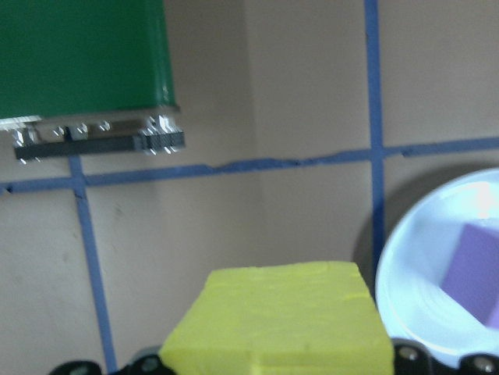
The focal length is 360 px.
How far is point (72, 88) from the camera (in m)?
0.227
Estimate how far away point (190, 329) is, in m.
0.119
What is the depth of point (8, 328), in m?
0.350
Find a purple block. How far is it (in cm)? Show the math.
Position in the image: (470, 281)
Edges: (469, 224), (469, 312)
Apparent span = 312 - 224 = 88 px
Physical span ≈ 6.9 cm
Depth = focal length · physical span / apparent span = 360 · 6.9 / 88 = 28.2 cm
